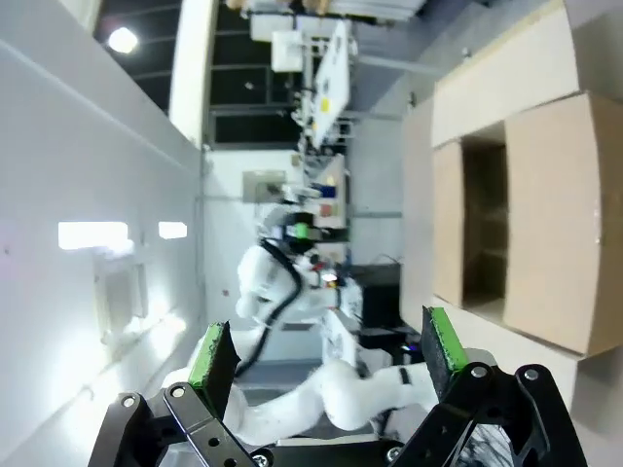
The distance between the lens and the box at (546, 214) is 30.8 centimeters.
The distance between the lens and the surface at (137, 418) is 9.1 centimeters.
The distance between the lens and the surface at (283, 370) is 555.1 centimeters.
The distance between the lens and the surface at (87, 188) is 204.8 centimeters.
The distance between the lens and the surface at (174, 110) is 473.2 centimeters.
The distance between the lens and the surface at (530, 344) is 32.8 centimeters.
